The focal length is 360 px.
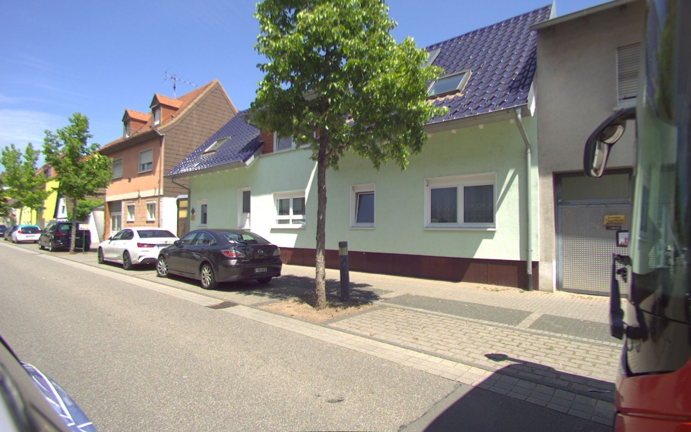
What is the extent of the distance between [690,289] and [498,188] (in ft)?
13.2

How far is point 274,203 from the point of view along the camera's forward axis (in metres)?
14.8

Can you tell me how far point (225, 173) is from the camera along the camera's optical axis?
17.0 meters

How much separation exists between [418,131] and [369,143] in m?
2.04

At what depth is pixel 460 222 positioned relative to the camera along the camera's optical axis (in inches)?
383

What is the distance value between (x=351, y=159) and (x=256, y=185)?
5401 millimetres

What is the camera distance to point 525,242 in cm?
857

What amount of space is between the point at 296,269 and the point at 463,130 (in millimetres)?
7196

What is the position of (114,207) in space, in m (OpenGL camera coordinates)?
(-16.99, 0.56, -27.00)

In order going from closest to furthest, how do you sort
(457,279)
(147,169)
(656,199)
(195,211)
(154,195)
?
(656,199), (457,279), (195,211), (154,195), (147,169)

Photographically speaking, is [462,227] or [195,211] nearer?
[462,227]

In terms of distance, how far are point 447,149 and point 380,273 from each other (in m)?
4.14

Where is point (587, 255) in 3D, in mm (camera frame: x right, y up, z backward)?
(5585, -889, -8115)

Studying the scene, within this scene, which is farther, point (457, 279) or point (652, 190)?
point (457, 279)

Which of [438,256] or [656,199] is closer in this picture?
[656,199]

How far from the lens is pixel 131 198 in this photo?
79.2 feet

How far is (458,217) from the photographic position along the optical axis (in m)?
9.94

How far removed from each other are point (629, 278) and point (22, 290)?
1346 cm

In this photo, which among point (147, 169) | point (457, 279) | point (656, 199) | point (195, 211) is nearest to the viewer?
point (656, 199)

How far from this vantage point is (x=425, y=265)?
403 inches

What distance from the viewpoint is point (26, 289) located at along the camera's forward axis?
327 inches

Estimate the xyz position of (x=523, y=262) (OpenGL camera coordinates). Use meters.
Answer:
(4.40, -1.13, -8.64)

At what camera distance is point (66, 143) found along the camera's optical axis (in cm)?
1927
